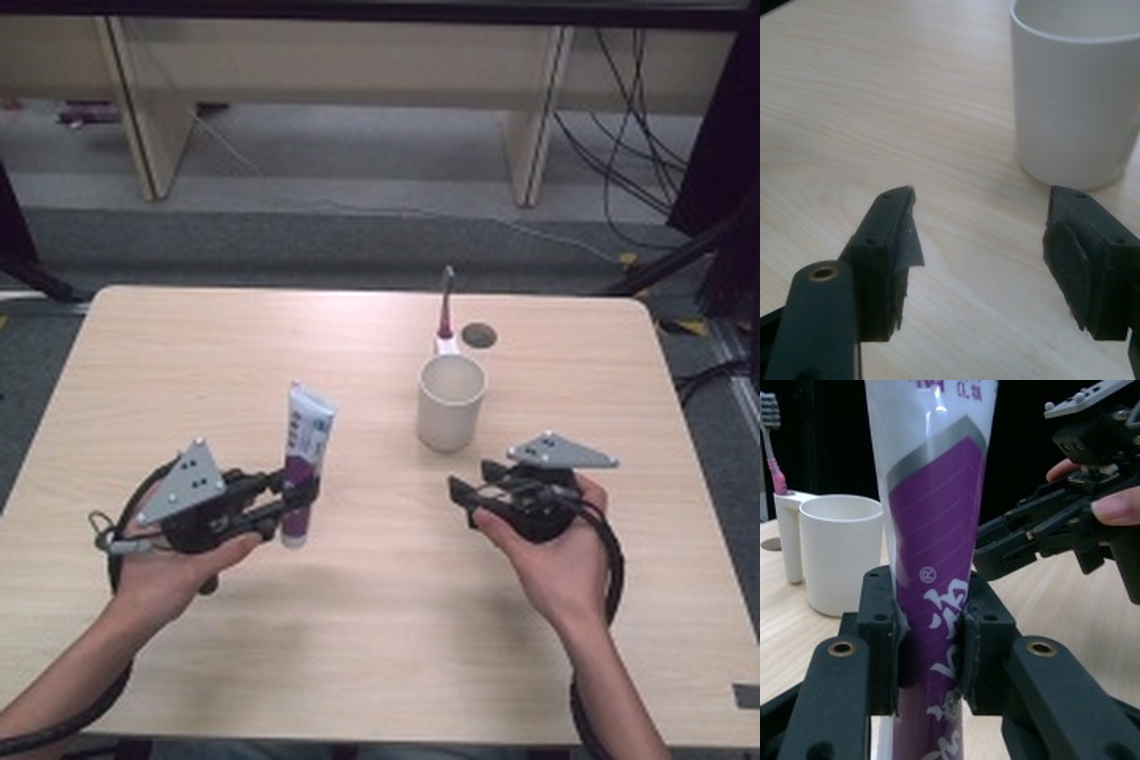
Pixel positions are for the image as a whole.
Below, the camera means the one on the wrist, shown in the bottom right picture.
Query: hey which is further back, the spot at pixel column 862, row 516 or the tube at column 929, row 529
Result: the spot at pixel column 862, row 516
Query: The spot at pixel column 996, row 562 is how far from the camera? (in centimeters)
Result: about 24.2 cm
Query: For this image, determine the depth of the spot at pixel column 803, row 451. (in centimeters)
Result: about 130.6 cm
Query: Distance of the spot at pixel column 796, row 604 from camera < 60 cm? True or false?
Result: true
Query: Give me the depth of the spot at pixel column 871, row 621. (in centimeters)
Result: about 7.3 cm
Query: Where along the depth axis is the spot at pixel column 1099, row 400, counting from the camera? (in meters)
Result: about 0.230 m
